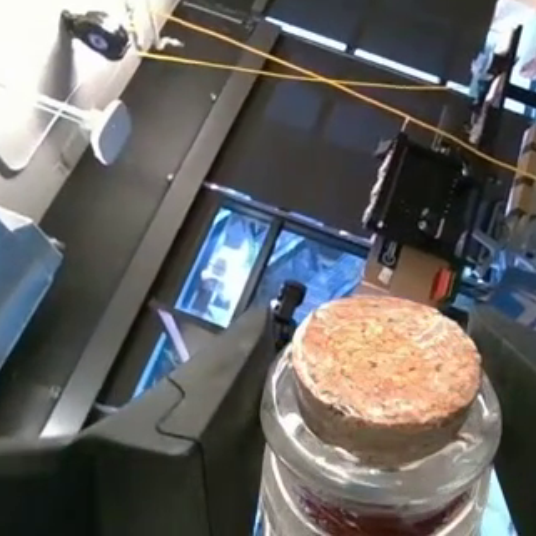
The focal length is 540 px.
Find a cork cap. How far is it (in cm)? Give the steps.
Location: (388, 371)
Opposite edges: (295, 334), (465, 416)
Size in the image = sqrt((465 - 295)**2 + (416 - 334)**2) = 189 px
True size ~ 3.1 cm
Distance = focal length * true size / size in the image = 540 * 3.1 / 189 = 8.9 cm
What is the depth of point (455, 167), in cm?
246.0
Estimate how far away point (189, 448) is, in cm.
5.7
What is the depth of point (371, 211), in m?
2.382
